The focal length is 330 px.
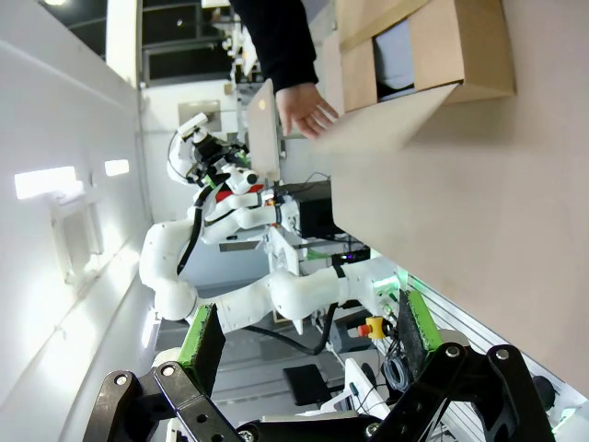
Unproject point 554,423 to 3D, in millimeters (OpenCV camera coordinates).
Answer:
(470, 352, 398)

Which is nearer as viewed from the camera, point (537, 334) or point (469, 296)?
point (537, 334)

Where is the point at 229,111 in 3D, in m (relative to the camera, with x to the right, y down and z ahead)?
(-0.985, -1.763, 4.829)

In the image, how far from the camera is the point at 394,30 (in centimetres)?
42.6

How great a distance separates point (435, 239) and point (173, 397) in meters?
0.583

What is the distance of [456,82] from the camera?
33.0 centimetres

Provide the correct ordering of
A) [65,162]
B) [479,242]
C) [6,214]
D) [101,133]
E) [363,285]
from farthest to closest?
[101,133] > [65,162] > [6,214] > [363,285] > [479,242]

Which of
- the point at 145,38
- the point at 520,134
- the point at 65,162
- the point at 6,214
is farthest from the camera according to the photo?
the point at 145,38

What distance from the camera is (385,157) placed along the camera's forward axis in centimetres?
73.2

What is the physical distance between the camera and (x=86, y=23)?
354.3 centimetres

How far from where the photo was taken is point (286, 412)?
296.1cm

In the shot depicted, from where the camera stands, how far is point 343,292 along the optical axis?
37.15 inches

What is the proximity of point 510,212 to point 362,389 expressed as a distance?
2.910 ft

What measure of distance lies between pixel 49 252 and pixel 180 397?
104.82 inches

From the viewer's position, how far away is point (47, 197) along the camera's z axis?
6.847ft

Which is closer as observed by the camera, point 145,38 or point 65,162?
point 65,162

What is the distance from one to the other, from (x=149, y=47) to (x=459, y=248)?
517.1 cm

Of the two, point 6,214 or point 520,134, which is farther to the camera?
point 6,214

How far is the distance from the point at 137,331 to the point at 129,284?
0.557 meters

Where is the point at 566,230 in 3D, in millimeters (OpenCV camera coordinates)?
(323, 3, 307)

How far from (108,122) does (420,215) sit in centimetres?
374.5

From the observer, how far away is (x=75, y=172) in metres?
2.573

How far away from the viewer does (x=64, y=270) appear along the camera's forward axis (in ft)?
7.324
